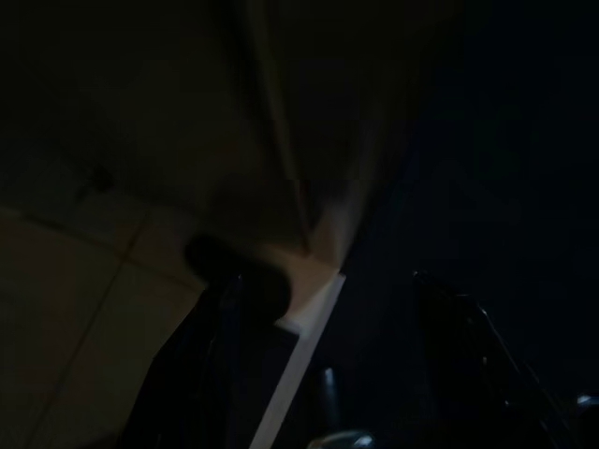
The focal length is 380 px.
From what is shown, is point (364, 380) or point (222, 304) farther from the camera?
point (364, 380)

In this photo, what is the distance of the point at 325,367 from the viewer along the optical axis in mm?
556

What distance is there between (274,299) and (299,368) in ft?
0.34

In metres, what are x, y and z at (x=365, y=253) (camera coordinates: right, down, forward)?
(0.097, 0.046, 0.589)

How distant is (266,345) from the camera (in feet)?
1.87

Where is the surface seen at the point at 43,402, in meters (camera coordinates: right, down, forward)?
(-0.388, 0.268, 0.571)

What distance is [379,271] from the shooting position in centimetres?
58.2

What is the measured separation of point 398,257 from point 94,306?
1.573ft

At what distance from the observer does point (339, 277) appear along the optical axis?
1.917ft

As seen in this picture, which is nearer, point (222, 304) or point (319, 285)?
point (222, 304)

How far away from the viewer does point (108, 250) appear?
0.62 meters

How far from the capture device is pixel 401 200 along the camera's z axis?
0.60 meters

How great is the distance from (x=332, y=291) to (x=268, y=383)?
6.46 inches

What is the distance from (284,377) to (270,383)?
0.076 feet

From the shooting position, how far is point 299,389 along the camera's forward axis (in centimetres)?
55.2

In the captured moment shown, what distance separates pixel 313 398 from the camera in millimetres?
547

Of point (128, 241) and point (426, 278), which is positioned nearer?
point (426, 278)

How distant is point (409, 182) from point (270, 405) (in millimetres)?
397

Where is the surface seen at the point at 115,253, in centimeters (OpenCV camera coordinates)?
(-30.2, 4.8, 61.6)

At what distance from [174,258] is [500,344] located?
583 mm

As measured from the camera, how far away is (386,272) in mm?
581
